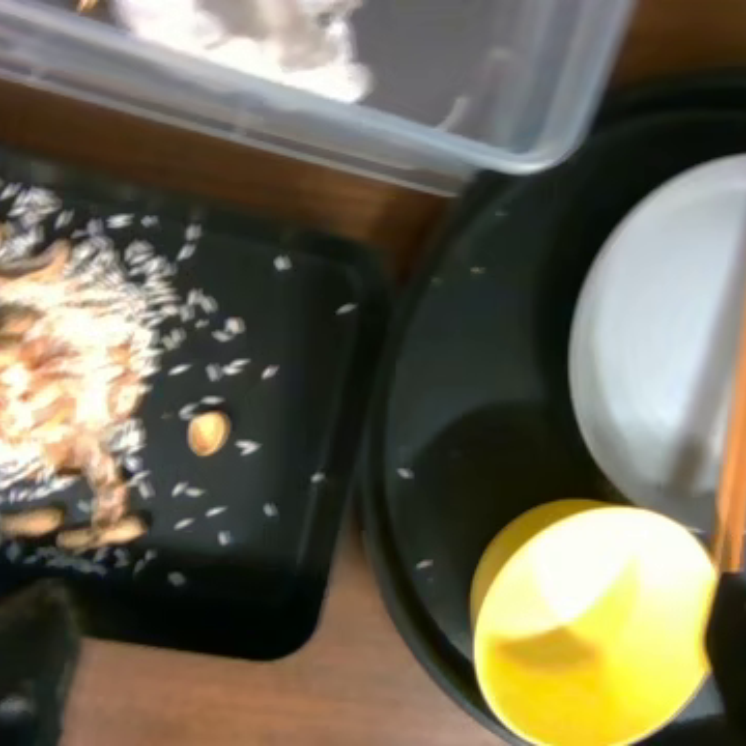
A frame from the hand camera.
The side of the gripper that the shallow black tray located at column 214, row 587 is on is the left.
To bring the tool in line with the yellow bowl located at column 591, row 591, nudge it right.
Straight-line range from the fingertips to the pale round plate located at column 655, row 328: 280 mm.
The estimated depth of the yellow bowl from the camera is 351 mm.
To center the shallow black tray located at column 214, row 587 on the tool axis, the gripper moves 88 mm to the left and 164 mm down.
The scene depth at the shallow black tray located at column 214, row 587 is 325 mm.
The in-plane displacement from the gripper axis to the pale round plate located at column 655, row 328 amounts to 130 mm to the right and 55 mm down.
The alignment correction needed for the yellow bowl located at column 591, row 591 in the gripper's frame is 102 mm to the right and 184 mm down.
